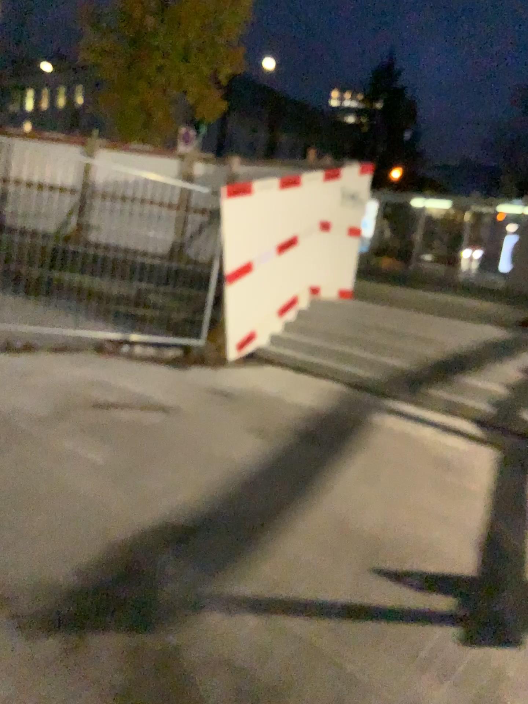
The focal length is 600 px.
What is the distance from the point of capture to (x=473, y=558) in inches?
121

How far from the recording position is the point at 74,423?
419 centimetres

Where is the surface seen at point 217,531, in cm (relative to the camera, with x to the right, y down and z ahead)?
(-23, 92, 295)

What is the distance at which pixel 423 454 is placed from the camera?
4.76 m

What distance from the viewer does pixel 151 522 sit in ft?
9.59

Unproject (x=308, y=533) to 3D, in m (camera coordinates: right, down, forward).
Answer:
(0.23, 0.98, 3.07)

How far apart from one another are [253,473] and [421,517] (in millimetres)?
1033

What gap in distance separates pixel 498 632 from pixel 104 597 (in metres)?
1.61

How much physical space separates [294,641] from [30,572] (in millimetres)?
1104

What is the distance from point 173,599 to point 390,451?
9.00ft

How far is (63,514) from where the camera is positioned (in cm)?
289

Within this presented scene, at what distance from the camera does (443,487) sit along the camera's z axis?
13.3ft

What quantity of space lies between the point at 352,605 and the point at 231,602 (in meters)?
0.52

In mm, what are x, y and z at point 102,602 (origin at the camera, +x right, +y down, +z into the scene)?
(-624, 998, 2301)

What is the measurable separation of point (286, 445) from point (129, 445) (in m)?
1.16

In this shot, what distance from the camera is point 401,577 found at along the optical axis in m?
2.77

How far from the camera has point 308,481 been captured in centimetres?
376

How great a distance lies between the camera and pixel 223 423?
4.66m
